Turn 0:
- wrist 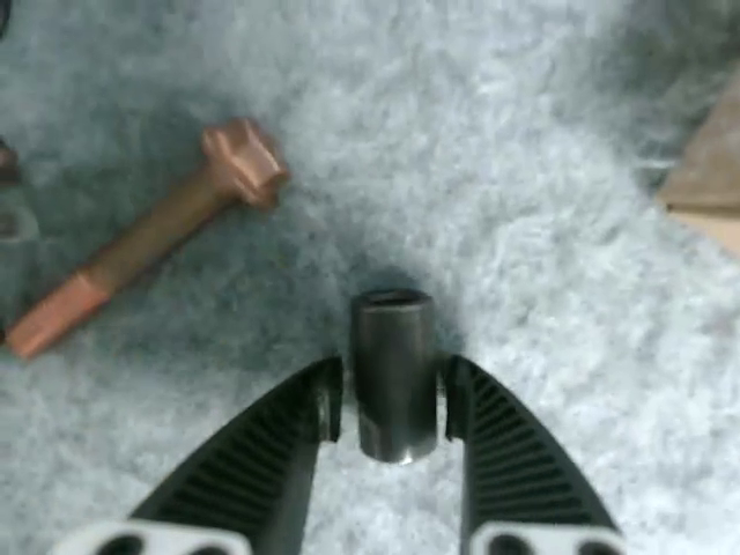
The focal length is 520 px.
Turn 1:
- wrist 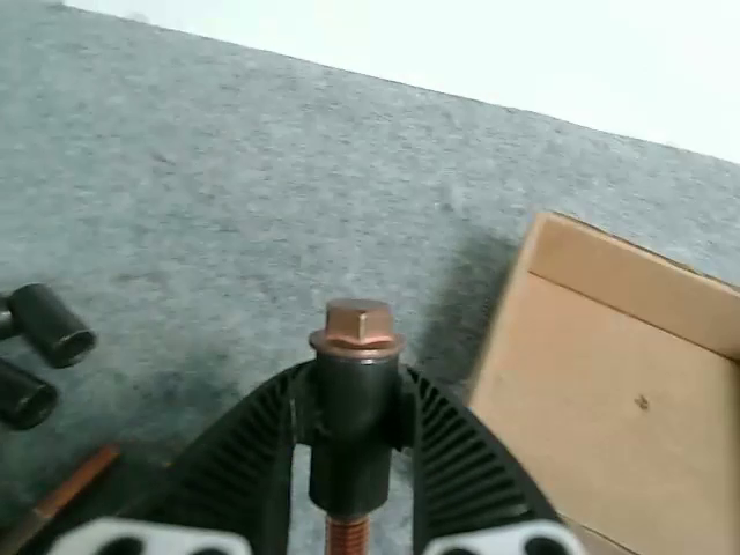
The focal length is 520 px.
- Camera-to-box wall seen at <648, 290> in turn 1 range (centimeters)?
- 26.0 centimeters
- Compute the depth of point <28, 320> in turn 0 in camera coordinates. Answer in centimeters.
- 10.7 centimeters
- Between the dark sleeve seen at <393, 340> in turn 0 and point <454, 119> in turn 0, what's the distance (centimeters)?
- 4.7 centimeters
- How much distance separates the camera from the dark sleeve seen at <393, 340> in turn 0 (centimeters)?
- 9.9 centimeters
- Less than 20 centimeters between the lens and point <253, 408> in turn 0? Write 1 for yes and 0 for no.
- 1
